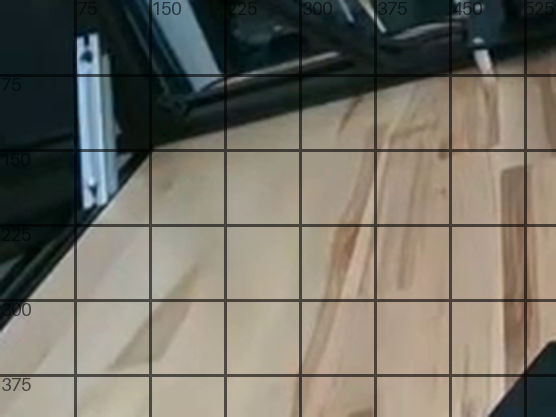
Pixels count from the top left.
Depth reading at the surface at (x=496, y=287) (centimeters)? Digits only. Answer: 41
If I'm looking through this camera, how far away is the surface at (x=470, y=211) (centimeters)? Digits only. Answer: 49
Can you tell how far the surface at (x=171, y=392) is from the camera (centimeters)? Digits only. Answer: 44
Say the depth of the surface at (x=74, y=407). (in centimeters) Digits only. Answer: 46
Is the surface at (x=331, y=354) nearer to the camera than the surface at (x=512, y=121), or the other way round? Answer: surface at (x=331, y=354)
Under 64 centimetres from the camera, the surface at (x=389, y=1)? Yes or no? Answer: no
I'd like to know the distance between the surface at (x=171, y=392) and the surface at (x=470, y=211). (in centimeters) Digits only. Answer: 19
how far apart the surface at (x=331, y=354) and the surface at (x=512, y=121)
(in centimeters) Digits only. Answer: 26
